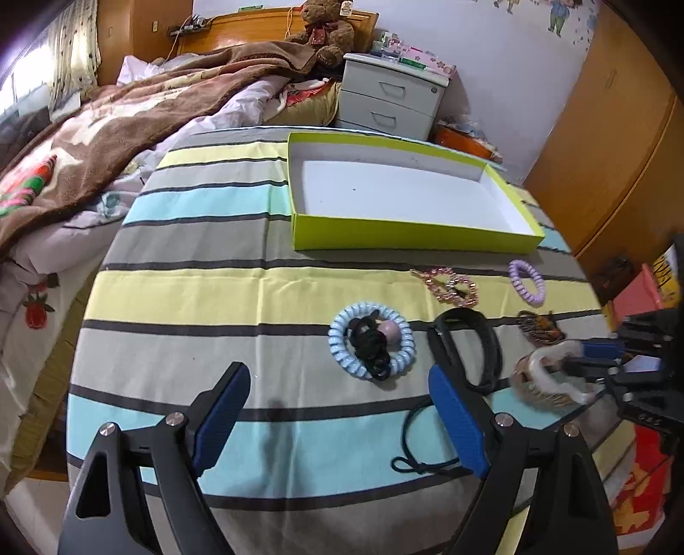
Of the point at (371,422) and the point at (414,198), the camera is farther from the point at (414,198).
The point at (532,246) is at a depth of 24 centimetres.
Of the point at (232,153) and the point at (155,201), the one with the larger depth is the point at (232,153).
The direct distance between the point at (371,422) and the point at (414,198) works out to 22 centimetres.
The scene depth at the point at (190,328) is 15 centimetres.
The camera's distance to the point at (519,365) comes out to 16 centimetres.
The distance of the point at (190,328) from the point at (232,153) is about 23 centimetres.
